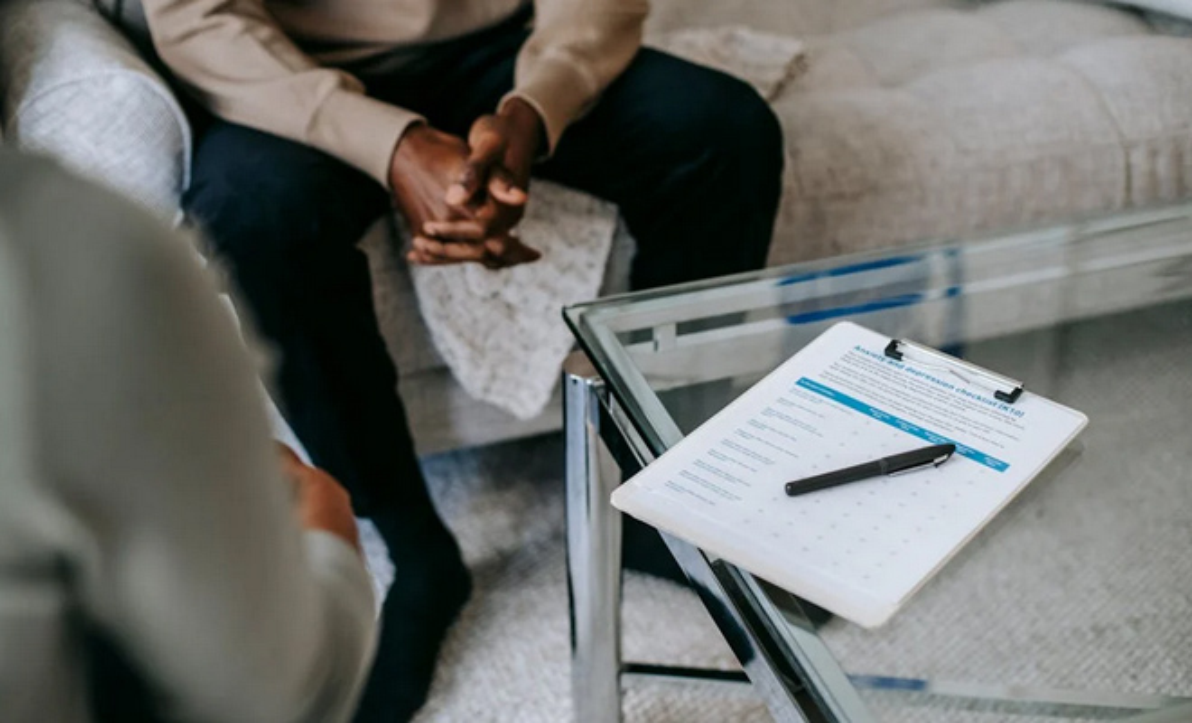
**Question:** Tell me how far it is between the black pen located at (x=875, y=469) and the dark trousers located at (x=325, y=205). Answer in a sentence.
**Answer:** In the real scene, the black pen located at (x=875, y=469) and the dark trousers located at (x=325, y=205) are separated by 0.72 m, point to point.

**Question:** From the camera's point of view, is the dark trousers or the metal clip on clipboard located at (x=956, y=367) farther away? Answer in a sentence.
**Answer:** Between the metal clip on clipboard located at (x=956, y=367) and the dark trousers, the one lying at greater depth is the dark trousers.

**Question:** Of the two, the black pen and the spot at (x=1095, y=188), which is closest to the camera? Answer in a sentence.
**Answer:** Between the black pen and the spot at (x=1095, y=188), the one that comes first in depth is the black pen.

**Question:** What distance separates the white paper form from the camera? Answer in a sentence.
**Answer:** The estimated depth of the white paper form from the camera is 1.45 m.

**Question:** the depth at the spot at (x=239, y=18)? Answer in a sentence.
**Answer:** The camera sees the spot at (x=239, y=18) at a depth of 1.98 m.

**Question:** Measure the straight-line distance from the metal clip on clipboard located at (x=956, y=367) to the spot at (x=894, y=387). Answer in a sentence.
**Answer:** distance from the metal clip on clipboard located at (x=956, y=367) to the spot at (x=894, y=387) is roughly 0.06 m

**Question:** Estimate how far the spot at (x=493, y=344) lies from the white paper form located at (x=837, y=434) in the physical scene. Answer in a sentence.
**Answer:** The distance separating the white paper form located at (x=837, y=434) and the spot at (x=493, y=344) is roughly 0.63 m.

**Question:** Given the spot at (x=894, y=387) and the spot at (x=493, y=344), return the one farther from the camera. Answer in a sentence.
**Answer:** Out of the spot at (x=894, y=387) and the spot at (x=493, y=344), the one further from the camera is the spot at (x=493, y=344).

